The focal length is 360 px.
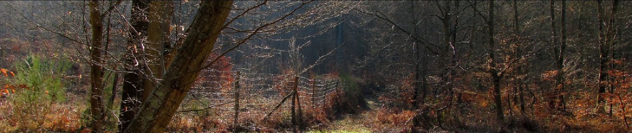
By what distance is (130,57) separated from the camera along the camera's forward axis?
4305mm

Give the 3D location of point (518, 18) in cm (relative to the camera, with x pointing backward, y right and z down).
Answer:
(-1512, 840, -201)

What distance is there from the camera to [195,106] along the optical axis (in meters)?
8.47

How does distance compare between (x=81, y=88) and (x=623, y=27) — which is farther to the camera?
(x=623, y=27)

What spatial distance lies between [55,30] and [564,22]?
14150mm

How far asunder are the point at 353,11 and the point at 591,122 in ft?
23.4

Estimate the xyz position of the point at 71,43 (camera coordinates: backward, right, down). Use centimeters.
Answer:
(-496, -333, -31)

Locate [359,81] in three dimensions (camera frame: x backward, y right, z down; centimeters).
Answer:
(-2116, 250, 88)

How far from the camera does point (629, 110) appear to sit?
886cm

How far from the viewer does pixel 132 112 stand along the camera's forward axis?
491 cm

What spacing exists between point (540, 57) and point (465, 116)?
22.3ft

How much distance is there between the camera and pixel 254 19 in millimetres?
3834

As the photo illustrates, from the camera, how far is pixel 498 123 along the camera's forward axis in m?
9.70

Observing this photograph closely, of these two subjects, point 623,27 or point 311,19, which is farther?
point 623,27

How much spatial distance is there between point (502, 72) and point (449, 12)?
2495 millimetres

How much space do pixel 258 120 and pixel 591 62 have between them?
507 inches

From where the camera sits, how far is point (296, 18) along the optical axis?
3361 millimetres

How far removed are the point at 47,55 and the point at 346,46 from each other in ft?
85.3

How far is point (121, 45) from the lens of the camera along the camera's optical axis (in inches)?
192

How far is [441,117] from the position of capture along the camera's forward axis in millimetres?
10094

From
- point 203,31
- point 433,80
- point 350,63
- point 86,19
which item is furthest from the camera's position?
point 350,63

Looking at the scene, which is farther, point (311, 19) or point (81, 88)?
point (81, 88)

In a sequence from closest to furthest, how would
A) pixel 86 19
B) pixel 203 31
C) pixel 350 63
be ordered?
1. pixel 203 31
2. pixel 86 19
3. pixel 350 63
